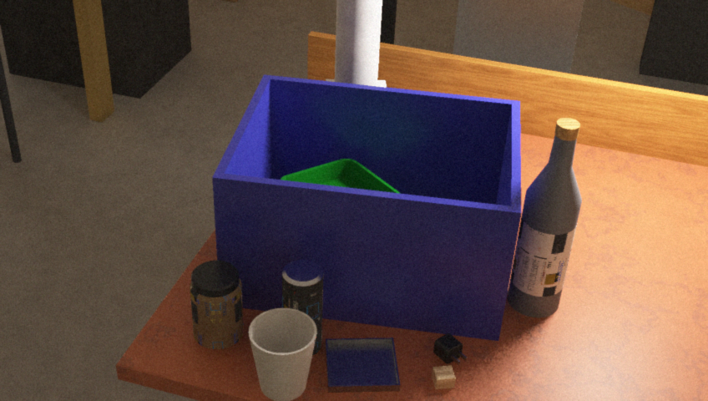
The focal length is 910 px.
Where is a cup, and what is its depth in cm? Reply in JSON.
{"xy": [282, 338], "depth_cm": 118.5}
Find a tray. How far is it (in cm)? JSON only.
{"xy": [361, 365], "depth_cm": 121.7}
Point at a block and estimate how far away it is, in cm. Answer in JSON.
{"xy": [443, 377], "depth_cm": 118.4}
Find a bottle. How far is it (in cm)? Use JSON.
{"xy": [547, 229], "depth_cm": 122.5}
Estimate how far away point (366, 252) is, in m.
1.216
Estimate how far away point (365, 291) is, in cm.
125.4
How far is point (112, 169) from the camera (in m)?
2.984
